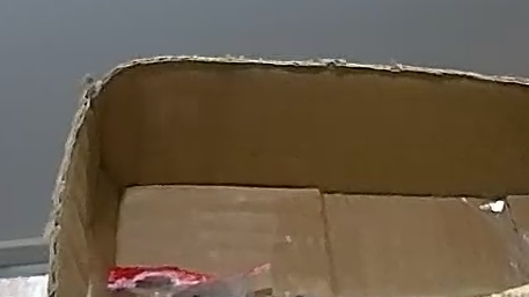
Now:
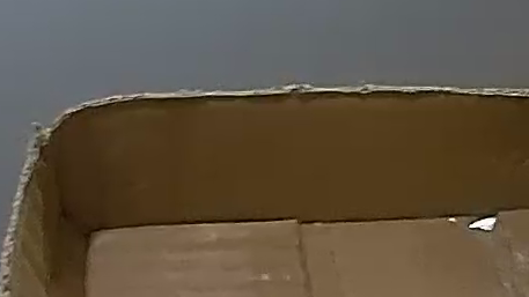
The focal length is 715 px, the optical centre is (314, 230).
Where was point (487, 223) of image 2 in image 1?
[497, 206]
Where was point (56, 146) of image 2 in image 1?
[104, 99]
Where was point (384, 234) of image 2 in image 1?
[401, 208]
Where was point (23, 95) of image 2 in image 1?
[36, 67]
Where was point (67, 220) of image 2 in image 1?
[105, 173]
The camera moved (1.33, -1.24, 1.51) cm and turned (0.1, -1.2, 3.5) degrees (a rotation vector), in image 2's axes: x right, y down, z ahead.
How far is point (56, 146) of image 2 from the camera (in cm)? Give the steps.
In image 1: (104, 99)
Lens distortion: too large to triangulate
Depth by eye ≈ 20.5 cm
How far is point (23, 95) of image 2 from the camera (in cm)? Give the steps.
In image 1: (36, 67)
Lens distortion: too large to triangulate
Depth by eye ≈ 67.2 cm
